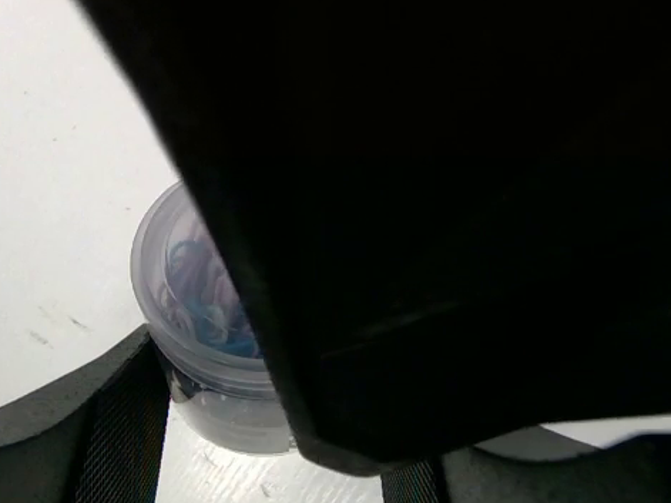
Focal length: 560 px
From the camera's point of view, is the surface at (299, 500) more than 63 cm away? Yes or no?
no

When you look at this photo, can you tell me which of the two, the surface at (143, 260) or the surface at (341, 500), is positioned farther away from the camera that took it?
the surface at (341, 500)

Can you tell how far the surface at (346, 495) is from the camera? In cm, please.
31.4 cm

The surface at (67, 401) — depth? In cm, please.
8.6 cm

